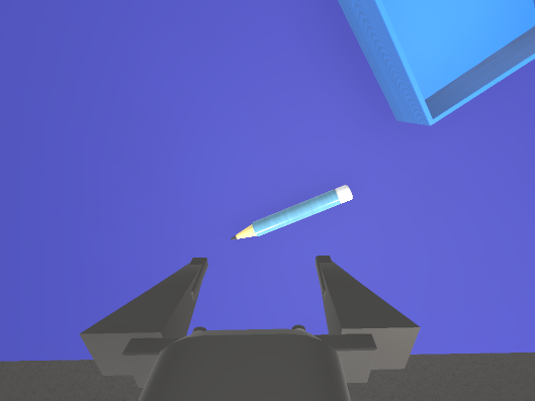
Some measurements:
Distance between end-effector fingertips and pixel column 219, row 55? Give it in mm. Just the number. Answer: 144
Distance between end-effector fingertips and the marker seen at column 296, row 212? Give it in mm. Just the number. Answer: 62
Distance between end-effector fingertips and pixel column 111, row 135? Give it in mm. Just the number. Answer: 153
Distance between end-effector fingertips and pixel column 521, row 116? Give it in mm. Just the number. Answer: 235
